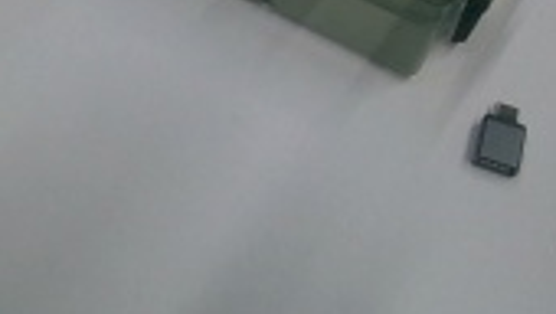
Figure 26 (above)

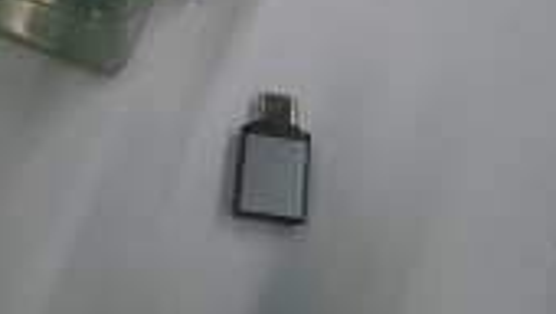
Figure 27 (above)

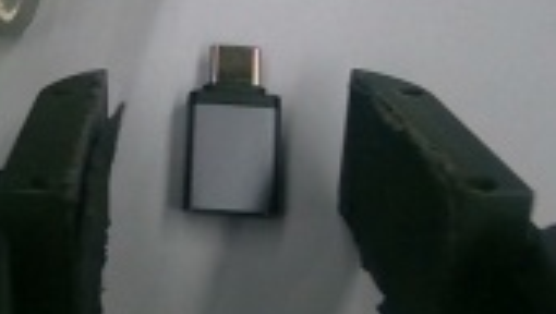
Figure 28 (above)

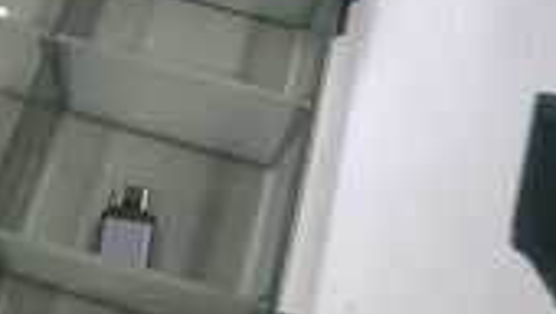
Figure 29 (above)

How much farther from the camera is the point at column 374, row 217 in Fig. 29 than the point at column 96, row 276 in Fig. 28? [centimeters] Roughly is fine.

12 cm

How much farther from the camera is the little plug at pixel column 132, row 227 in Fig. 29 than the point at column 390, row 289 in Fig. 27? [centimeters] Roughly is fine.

3 cm

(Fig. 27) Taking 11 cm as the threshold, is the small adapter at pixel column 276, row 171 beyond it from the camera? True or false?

True

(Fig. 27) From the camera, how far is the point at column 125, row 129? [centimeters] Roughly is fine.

Around 15 cm

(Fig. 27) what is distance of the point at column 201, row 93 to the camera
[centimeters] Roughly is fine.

Around 16 cm

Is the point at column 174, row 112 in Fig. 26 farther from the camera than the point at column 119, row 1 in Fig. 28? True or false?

True

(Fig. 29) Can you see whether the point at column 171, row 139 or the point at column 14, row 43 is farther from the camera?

The point at column 171, row 139

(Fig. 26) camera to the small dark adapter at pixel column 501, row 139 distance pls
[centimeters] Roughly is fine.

Around 26 cm

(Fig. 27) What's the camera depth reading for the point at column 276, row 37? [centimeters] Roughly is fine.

Around 16 cm

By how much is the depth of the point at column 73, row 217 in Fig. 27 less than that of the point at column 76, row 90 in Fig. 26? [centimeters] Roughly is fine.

11 cm

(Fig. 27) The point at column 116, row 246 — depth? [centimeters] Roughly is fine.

Around 14 cm

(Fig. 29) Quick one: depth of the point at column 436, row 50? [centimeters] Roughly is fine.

Around 23 cm

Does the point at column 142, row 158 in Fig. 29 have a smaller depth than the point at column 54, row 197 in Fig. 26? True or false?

True

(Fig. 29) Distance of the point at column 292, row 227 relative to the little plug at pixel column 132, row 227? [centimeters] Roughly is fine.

Around 5 cm

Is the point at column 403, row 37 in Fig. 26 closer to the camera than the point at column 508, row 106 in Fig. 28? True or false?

False

